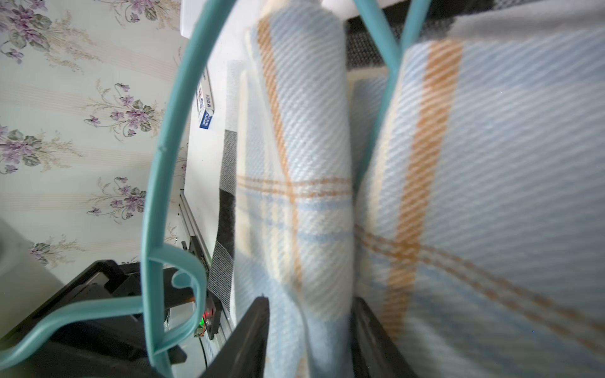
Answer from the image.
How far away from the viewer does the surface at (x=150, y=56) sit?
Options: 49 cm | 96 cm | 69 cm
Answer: 49 cm
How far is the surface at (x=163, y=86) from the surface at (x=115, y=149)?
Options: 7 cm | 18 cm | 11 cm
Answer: 18 cm
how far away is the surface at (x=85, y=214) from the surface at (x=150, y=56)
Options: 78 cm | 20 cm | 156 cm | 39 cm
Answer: 39 cm
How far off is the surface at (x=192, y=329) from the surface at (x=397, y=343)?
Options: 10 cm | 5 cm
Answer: 10 cm
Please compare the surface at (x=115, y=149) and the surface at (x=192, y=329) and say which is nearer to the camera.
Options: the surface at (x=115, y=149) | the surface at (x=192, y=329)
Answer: the surface at (x=192, y=329)
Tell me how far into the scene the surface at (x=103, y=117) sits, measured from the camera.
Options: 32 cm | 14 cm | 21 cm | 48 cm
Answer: 48 cm
